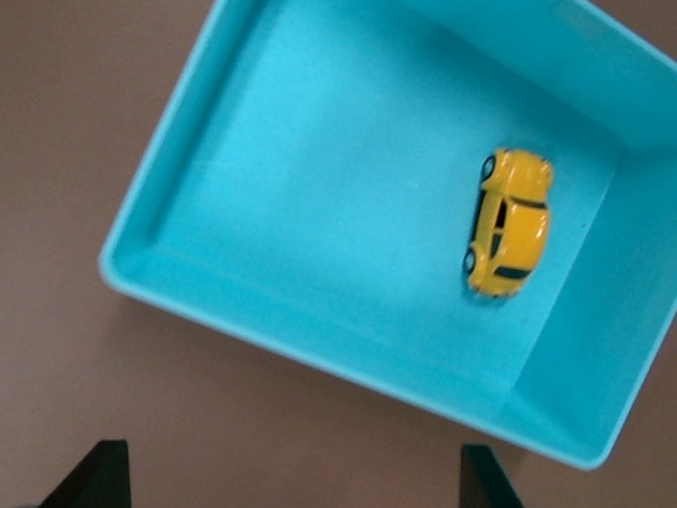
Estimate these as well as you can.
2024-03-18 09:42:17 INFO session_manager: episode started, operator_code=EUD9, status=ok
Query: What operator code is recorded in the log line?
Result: The recorded operator code is EUD9.
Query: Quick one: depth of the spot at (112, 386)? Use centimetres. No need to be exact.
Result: 37
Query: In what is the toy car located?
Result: The toy car is inside a turquoise bin.
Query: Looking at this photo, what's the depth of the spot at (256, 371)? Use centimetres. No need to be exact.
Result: 39
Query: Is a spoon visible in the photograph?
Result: No, there is no spoon visible in the photograph.
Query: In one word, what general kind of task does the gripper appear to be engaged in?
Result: Manipulation
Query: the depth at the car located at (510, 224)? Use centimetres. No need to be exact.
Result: 39
